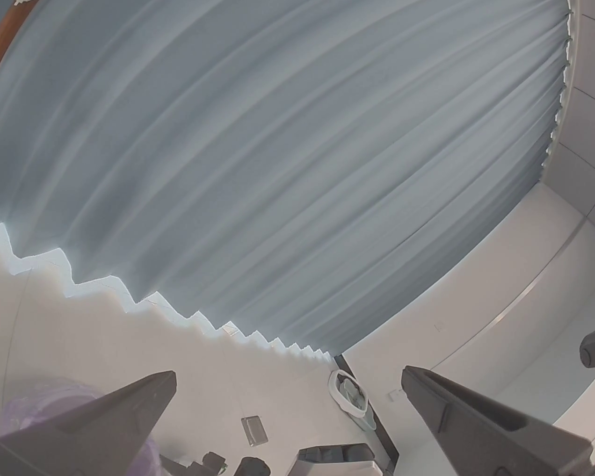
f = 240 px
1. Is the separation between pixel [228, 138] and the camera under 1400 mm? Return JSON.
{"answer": true}
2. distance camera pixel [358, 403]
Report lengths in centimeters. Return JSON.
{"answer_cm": 178.4}
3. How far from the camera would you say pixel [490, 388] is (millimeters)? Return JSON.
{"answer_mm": 1478}
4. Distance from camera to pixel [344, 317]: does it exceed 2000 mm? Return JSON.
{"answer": false}
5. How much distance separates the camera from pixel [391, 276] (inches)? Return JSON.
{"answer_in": 57.4}
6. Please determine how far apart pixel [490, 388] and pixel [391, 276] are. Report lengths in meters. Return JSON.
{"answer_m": 1.438}
